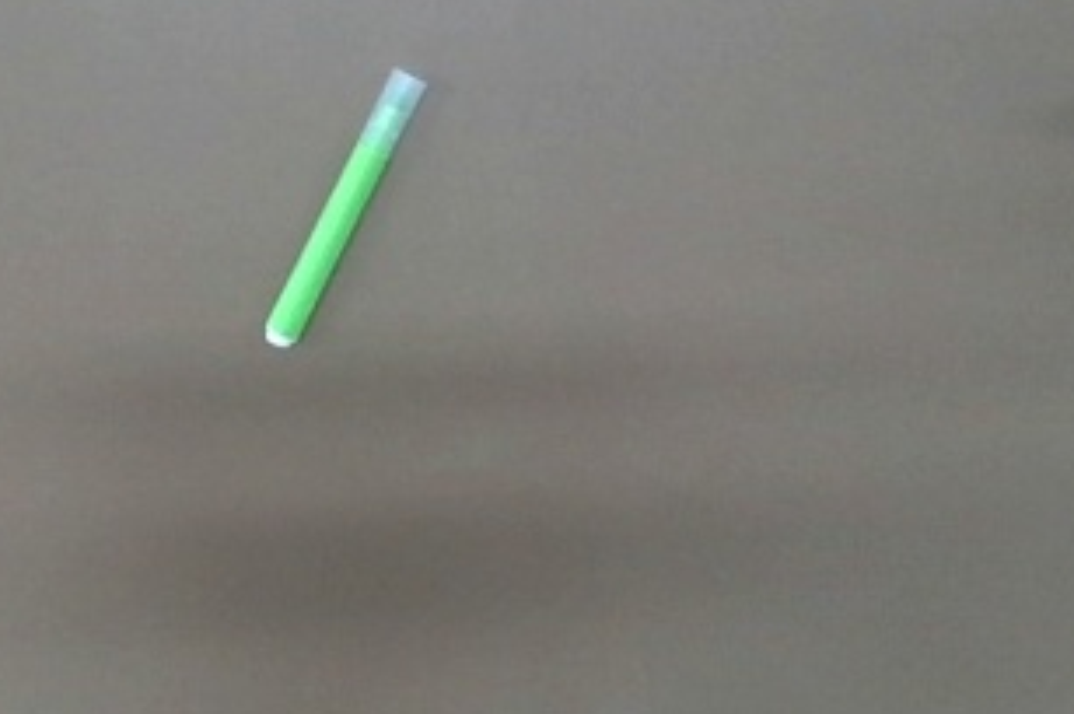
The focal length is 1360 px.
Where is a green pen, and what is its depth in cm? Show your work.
Pixel: (344, 208)
Edges: (276, 343), (411, 74)
Size in the image = √((411 − 276)² + (343 − 74)²) = 301 px
Physical size ≈ 13.3 cm
Depth = focal length × physical size / size in the image = 1360 × 13.3 / 301 = 60.1 cm
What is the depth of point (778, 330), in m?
0.600
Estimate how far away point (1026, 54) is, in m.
0.569
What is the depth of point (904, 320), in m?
0.596
